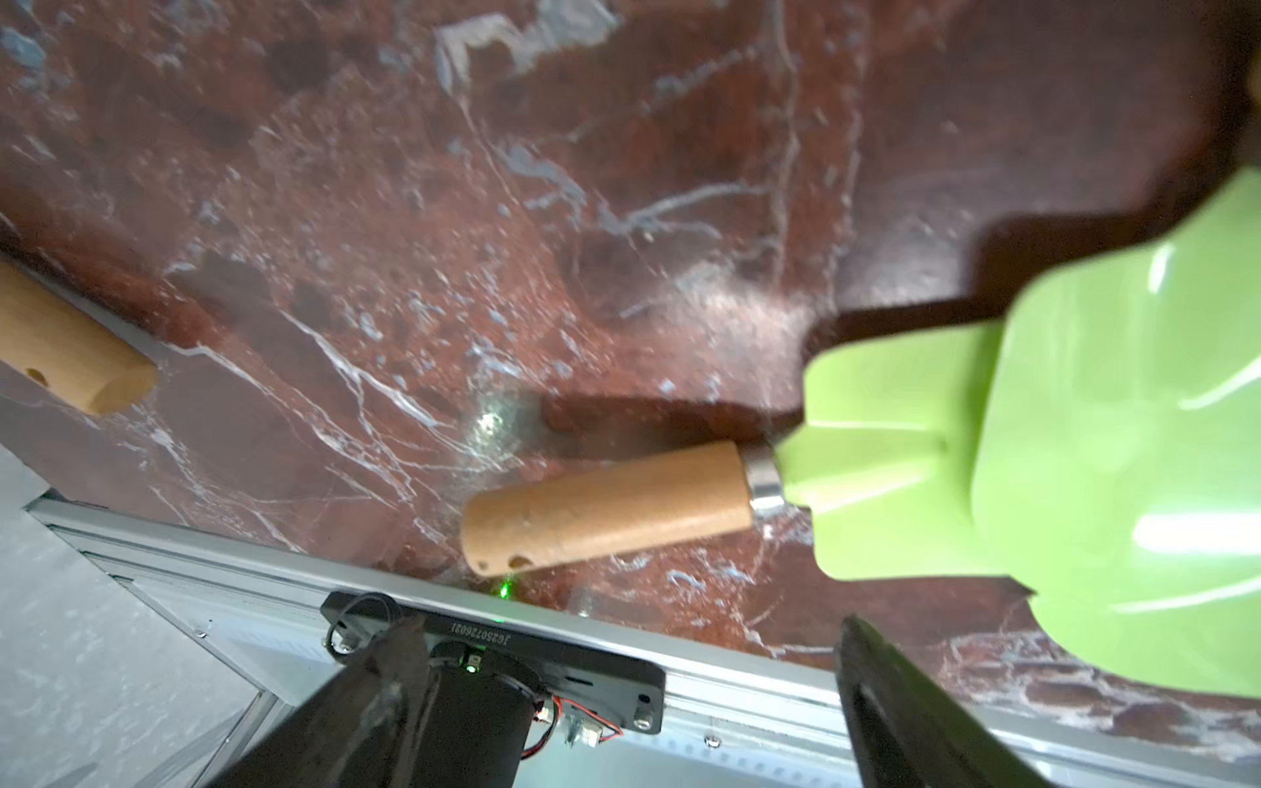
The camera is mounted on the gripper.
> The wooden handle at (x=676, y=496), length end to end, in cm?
I'd say 7.8cm.
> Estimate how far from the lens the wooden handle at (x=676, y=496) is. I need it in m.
0.116m or so.
